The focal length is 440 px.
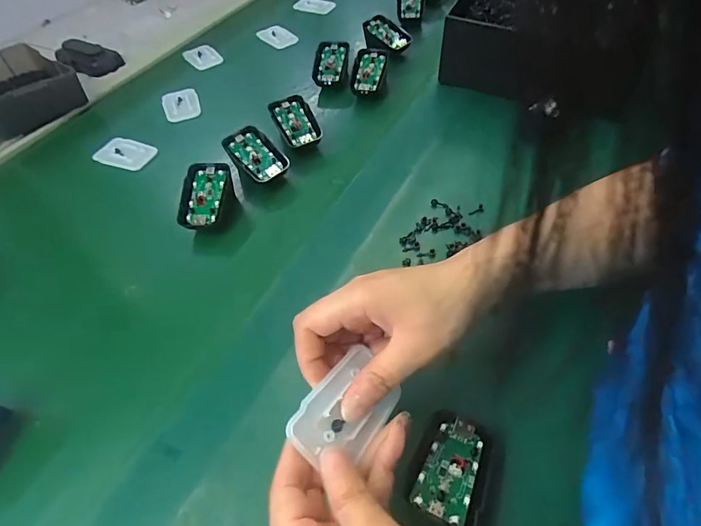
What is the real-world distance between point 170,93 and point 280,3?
12.35 inches

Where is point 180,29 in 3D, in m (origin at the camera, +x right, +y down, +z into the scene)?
(-0.288, -0.396, 0.744)

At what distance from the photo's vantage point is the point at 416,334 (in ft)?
0.770

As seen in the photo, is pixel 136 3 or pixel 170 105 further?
pixel 136 3

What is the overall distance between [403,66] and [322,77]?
12.3 centimetres

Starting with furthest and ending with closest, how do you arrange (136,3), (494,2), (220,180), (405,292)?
(136,3) → (494,2) → (220,180) → (405,292)

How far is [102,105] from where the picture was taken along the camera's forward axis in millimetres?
597

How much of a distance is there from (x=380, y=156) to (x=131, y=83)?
383 mm

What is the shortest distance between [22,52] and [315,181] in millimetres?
466

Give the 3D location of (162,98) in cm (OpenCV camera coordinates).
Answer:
(-25.0, -22.0, 59.3)

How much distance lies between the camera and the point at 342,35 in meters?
0.784

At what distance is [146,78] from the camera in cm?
62.6

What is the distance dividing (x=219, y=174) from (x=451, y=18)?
0.330 m

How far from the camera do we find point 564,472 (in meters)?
0.292

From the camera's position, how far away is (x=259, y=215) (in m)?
0.455

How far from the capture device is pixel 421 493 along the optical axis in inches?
10.21

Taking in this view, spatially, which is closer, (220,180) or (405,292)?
(405,292)

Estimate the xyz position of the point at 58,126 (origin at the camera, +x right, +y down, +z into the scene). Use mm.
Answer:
(-360, -169, 559)

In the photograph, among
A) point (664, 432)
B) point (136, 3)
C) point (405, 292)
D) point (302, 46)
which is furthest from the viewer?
point (136, 3)

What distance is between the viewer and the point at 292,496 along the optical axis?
214 mm

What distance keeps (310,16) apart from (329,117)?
30.8 cm

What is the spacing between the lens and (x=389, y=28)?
61.7 centimetres

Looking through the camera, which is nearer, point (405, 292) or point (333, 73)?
point (405, 292)
